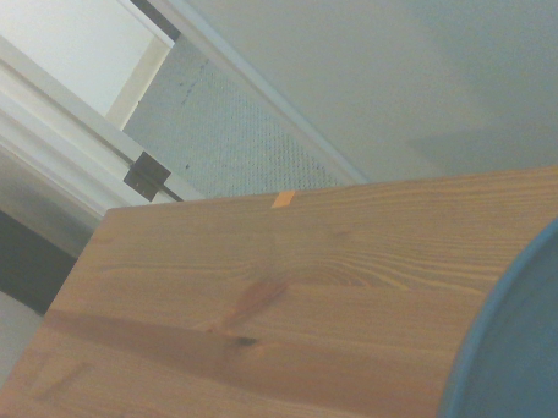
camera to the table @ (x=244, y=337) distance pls 53.0cm.
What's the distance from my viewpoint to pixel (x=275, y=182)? 216.4cm.
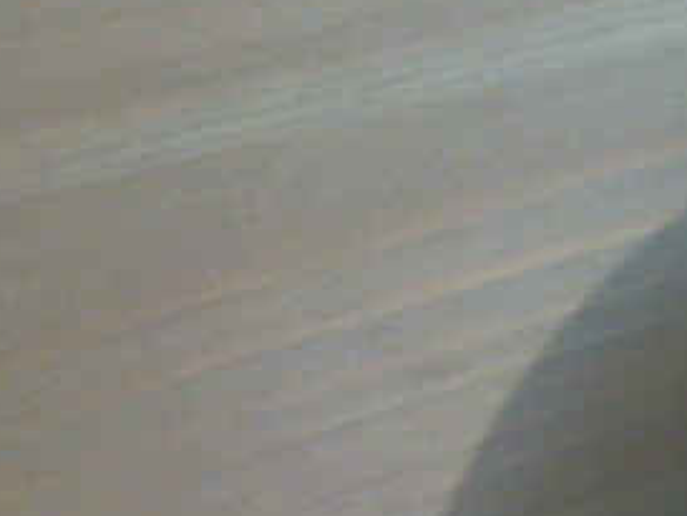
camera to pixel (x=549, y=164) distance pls 16.8cm.
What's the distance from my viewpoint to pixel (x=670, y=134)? 17.4cm.
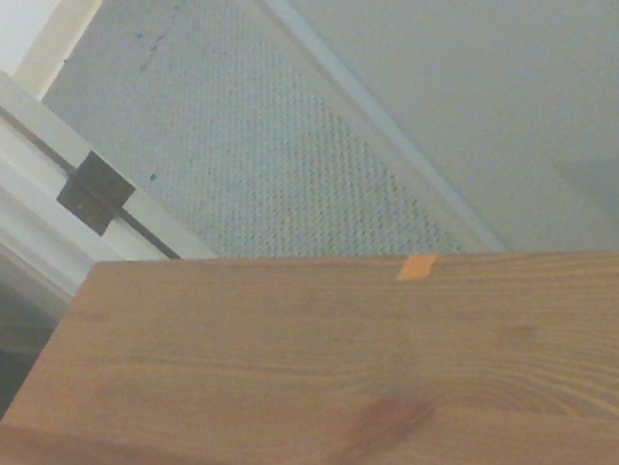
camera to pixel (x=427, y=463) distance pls 54.0cm.
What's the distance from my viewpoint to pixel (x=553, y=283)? 55.7cm.
